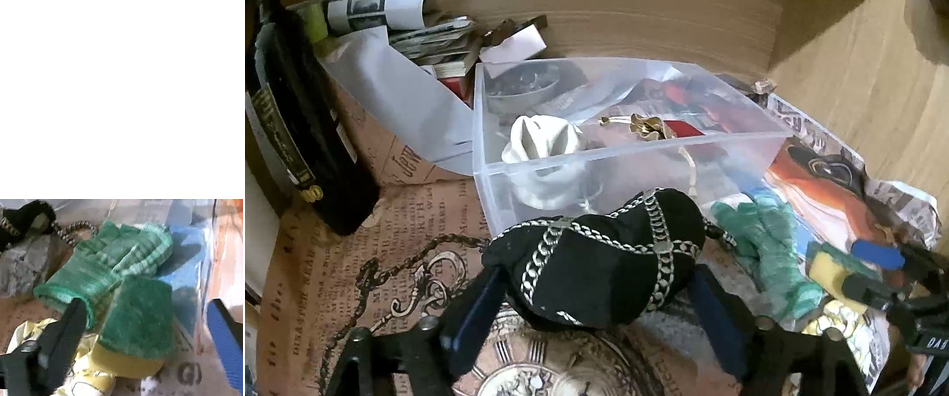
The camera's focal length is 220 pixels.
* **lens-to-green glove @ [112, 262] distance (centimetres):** 16.8
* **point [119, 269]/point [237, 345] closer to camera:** point [237, 345]
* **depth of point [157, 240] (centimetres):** 17.4
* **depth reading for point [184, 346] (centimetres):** 12.9
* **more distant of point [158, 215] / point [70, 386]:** point [158, 215]
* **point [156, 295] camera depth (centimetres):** 13.3
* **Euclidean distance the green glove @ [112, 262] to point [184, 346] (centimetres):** 8.2
